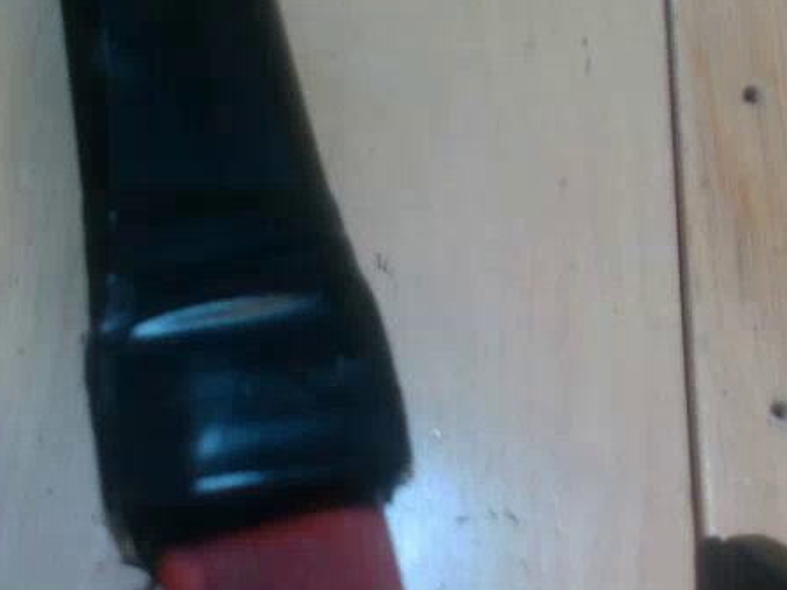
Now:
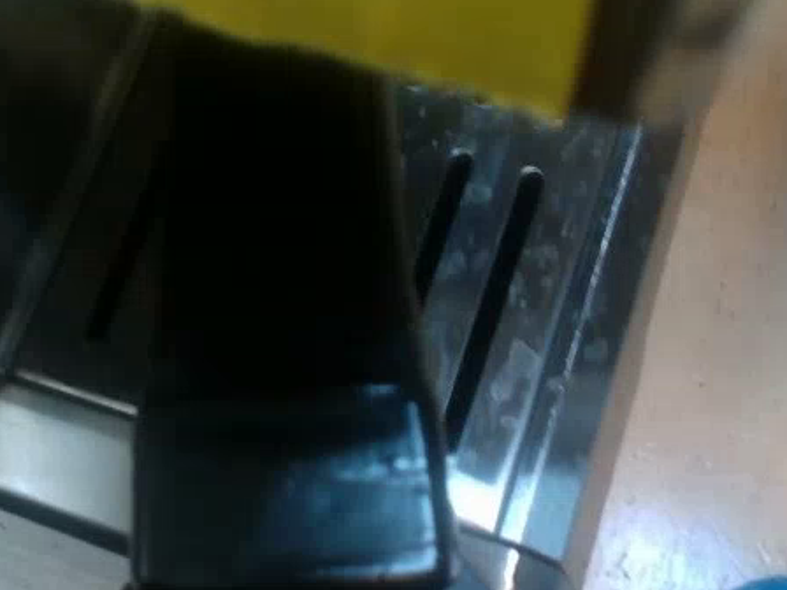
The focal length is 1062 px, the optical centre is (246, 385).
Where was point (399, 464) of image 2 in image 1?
moved
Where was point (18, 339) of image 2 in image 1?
out of view
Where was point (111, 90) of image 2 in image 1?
out of view
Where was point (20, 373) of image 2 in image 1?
out of view
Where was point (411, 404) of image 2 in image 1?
moved
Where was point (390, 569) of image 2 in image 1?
moved
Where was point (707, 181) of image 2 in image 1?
out of view
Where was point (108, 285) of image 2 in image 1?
out of view
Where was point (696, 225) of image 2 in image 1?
out of view
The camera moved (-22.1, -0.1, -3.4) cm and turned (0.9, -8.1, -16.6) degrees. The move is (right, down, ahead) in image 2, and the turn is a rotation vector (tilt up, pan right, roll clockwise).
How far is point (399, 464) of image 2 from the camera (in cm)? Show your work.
Same point in image 1: it moved, so can't triangulate
Depth by eye: about 8.6 cm
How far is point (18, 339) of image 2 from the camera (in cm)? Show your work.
Same point in image 1: out of view, so can't triangulate
Depth by eye: about 23.2 cm
